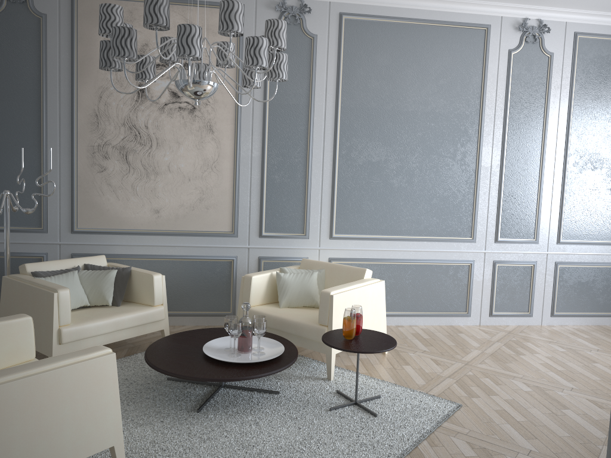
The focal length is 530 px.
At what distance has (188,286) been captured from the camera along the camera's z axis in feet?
14.1

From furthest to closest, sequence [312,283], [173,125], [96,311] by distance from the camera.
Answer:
[173,125], [312,283], [96,311]

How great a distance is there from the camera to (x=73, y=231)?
413cm

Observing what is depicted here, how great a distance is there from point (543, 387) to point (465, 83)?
8.14 ft

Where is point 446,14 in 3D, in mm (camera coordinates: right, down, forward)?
(1169, -1705, 4381)

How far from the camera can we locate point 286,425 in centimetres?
268

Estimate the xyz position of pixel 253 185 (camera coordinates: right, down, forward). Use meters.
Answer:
(-0.42, -0.28, 4.30)

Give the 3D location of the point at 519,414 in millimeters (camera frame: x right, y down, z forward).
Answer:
(1190, 1082, 2943)

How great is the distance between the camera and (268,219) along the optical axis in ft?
14.3

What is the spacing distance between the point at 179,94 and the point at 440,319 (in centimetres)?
289

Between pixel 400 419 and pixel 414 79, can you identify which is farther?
pixel 414 79

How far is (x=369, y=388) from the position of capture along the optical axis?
3183mm

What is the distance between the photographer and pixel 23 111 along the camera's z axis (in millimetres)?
4013

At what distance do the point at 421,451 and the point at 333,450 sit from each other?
42 centimetres

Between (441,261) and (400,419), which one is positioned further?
(441,261)

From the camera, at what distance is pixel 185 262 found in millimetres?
4284

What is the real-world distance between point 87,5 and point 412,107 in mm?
2660

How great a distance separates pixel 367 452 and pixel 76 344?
184 centimetres

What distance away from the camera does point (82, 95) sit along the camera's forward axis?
160 inches

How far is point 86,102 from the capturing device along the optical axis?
407 cm

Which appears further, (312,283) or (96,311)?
(312,283)

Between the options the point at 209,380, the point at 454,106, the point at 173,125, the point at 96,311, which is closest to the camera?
the point at 209,380

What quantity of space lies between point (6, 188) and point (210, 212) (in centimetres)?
154
